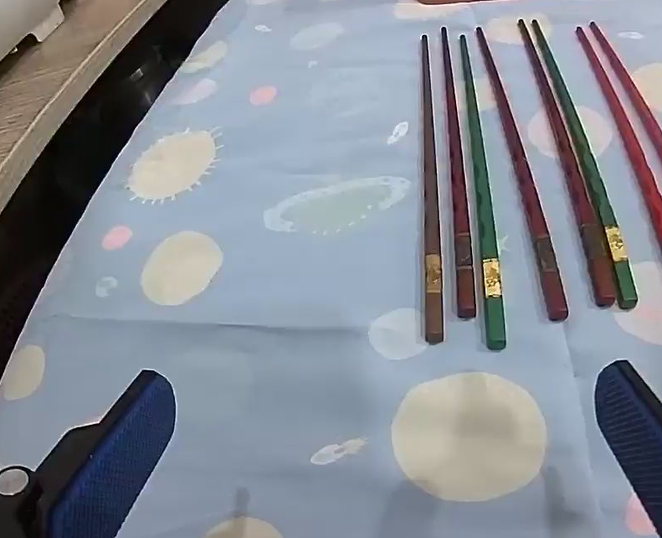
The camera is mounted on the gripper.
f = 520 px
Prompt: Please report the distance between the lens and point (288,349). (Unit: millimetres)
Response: 215 millimeters.

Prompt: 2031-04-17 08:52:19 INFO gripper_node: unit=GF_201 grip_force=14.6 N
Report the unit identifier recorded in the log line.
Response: GF_201

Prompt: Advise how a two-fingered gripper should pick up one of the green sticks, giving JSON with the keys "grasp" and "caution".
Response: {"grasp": "close the fingers across the stick's narrow width, near the middle", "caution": "avoid catching the neighbouring sticks or pinching the cloth"}

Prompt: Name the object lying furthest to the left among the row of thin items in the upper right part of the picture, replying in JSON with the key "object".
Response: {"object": "brown chopstick with a gold band"}

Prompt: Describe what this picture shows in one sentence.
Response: Several brown, dark red, green and bright red chopsticks are laid out on a light blue cloth with a space-like pattern, with two dark blue gripper fingers in the foreground.

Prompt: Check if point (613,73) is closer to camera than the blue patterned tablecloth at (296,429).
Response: Nope.

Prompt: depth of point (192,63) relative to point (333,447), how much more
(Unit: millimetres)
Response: 231 millimeters.

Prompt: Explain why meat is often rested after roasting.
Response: Resting lets the juices settle back through the meat, so less is lost when it is carved.

